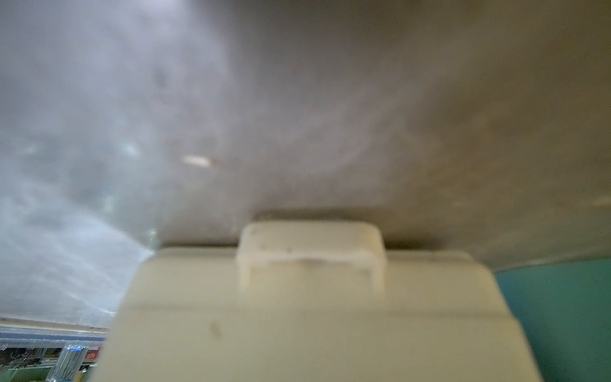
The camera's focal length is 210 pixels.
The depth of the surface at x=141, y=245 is 7.9 centimetres.
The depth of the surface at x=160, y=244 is 7.8 centimetres.
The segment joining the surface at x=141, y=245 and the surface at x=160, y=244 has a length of 0.8 centimetres.
